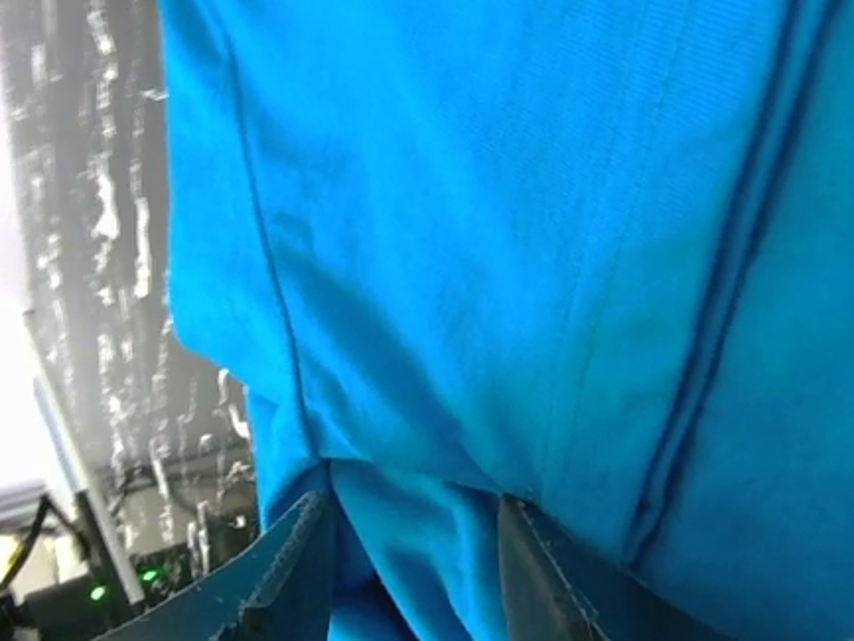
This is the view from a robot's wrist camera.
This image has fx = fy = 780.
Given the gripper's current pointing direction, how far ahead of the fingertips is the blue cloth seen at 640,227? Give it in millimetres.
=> 5mm in the pointing direction.
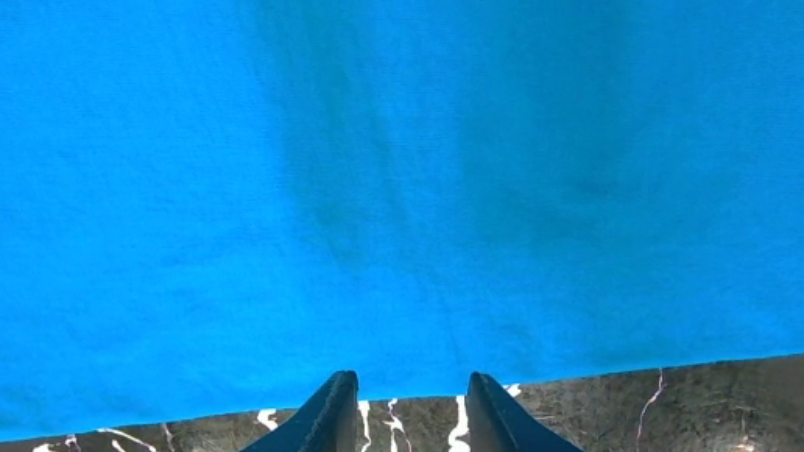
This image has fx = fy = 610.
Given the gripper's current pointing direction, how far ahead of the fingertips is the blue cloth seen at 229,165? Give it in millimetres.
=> 58mm in the pointing direction.
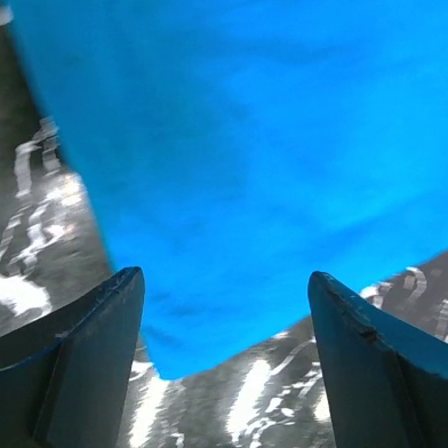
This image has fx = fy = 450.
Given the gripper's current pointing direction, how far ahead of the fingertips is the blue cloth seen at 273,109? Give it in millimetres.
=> 62mm in the pointing direction.
